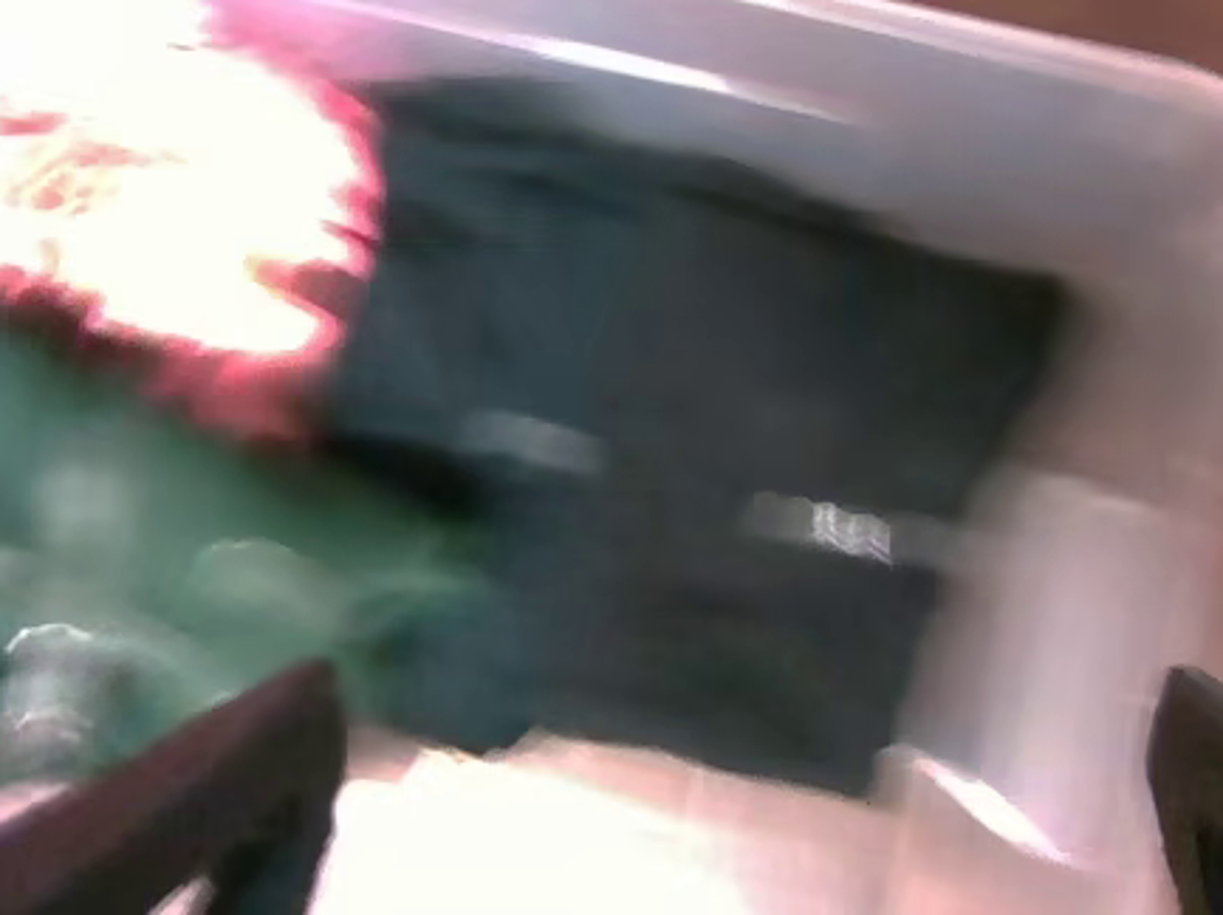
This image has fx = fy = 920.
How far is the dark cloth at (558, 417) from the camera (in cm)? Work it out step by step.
Real size ≈ 19.2 cm
Opposite edges: (350, 338), (933, 561)
Apparent size = sqrt((933 - 350)^2 + (561 - 338)^2) = 624 px
Distance from the camera = focal length * real size / apparent size = 920 * 19.2 / 624 = 28.3 cm
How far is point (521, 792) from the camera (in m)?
0.314
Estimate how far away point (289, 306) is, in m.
0.284
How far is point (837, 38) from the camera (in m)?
0.210
